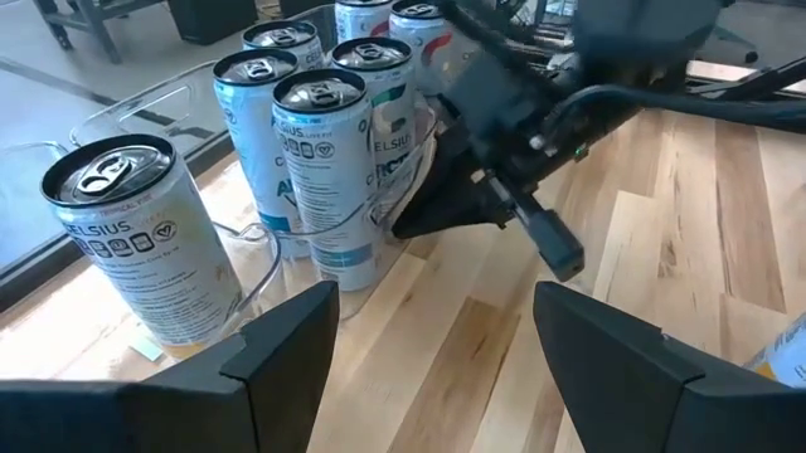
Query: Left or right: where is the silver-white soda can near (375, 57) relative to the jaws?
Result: Left.
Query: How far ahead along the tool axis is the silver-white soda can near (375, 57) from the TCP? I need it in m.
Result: 0.179 m.
